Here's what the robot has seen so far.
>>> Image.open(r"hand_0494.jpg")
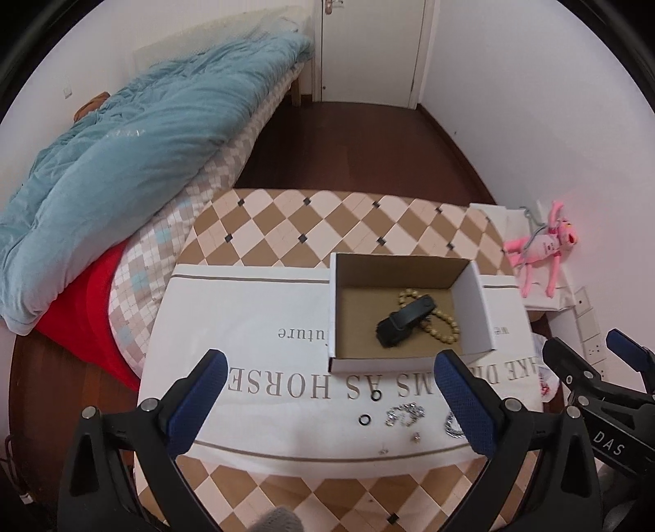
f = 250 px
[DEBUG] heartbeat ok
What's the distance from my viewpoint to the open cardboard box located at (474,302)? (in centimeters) 26.7
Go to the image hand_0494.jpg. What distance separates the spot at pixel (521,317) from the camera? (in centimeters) 31.3
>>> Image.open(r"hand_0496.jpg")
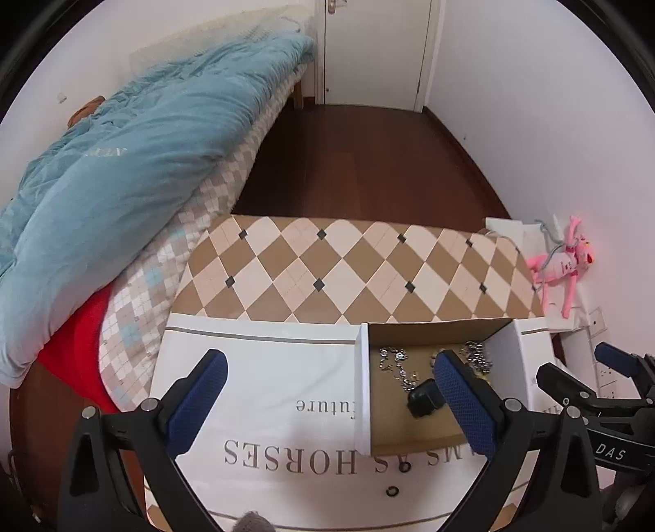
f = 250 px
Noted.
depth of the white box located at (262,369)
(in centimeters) 26.2
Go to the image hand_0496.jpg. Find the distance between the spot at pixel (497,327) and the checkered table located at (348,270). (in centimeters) 20.4
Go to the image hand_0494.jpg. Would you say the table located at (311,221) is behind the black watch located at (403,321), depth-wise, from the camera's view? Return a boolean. true
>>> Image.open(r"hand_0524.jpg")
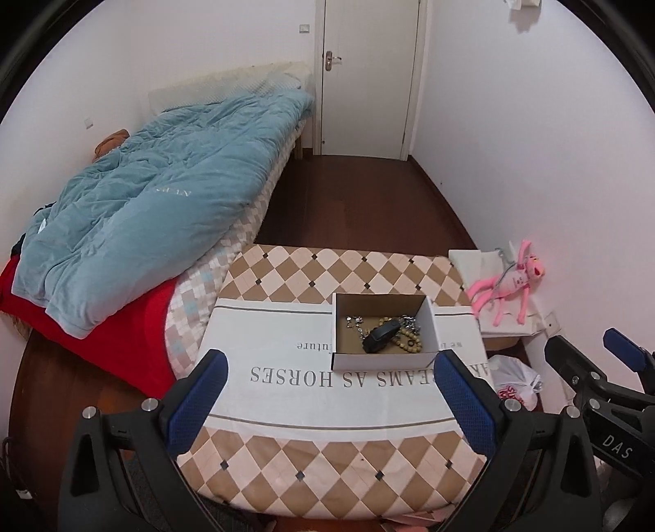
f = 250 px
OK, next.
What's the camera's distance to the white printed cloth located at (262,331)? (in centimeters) 46.1
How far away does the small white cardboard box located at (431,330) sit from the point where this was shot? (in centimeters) 41.3
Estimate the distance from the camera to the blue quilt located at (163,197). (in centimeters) 46.4
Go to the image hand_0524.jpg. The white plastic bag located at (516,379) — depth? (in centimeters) 65.4
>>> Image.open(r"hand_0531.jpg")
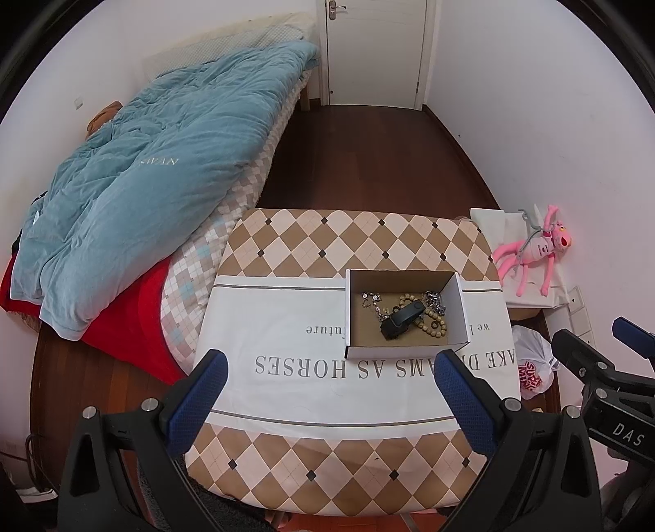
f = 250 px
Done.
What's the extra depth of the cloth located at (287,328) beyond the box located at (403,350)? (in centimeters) 7.4
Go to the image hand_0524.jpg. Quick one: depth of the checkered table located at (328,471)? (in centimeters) 29.7
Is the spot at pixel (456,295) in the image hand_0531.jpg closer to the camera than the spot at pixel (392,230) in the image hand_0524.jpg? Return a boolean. true
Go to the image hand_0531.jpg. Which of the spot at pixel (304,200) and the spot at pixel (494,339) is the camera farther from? spot at pixel (304,200)
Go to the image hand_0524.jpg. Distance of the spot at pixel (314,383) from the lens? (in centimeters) 39.9
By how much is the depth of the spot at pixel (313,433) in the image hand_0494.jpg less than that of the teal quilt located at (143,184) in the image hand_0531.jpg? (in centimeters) 12.4
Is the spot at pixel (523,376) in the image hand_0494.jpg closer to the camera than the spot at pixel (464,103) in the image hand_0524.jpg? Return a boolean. true
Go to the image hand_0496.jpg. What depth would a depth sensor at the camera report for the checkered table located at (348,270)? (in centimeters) 33.4
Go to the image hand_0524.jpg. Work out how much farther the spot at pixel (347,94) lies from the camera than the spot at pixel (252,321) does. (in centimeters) 128.8
